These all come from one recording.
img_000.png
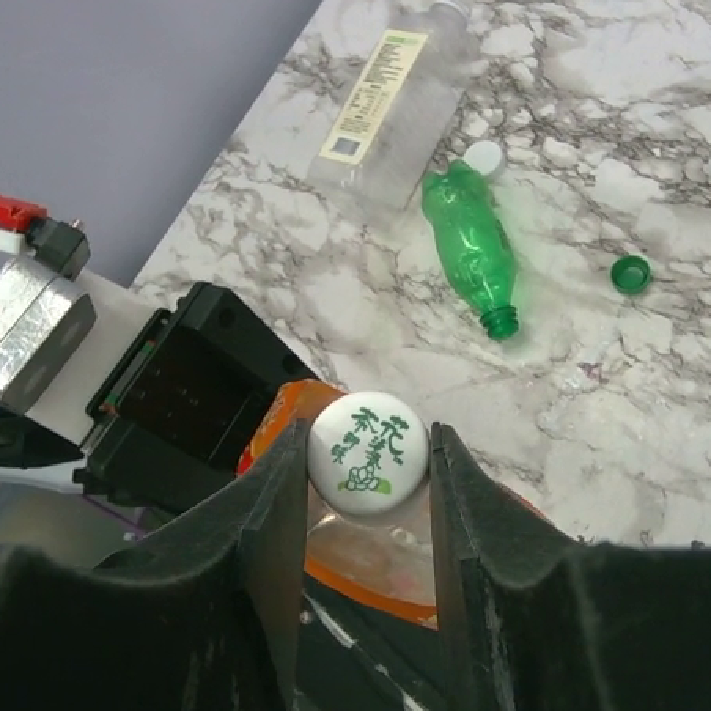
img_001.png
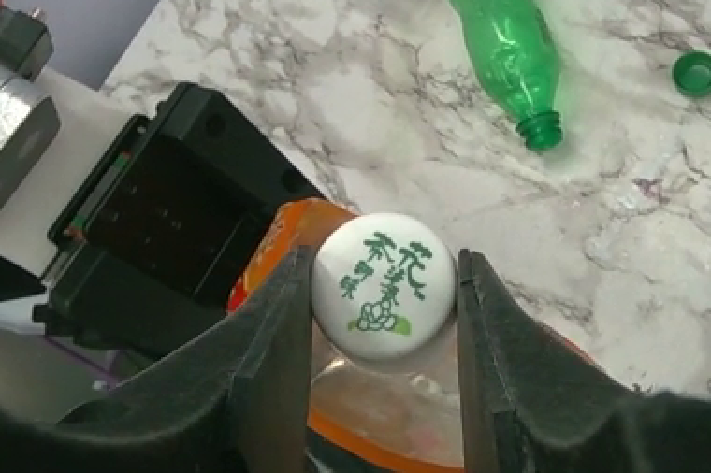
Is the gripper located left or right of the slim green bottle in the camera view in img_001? left
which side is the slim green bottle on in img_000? right
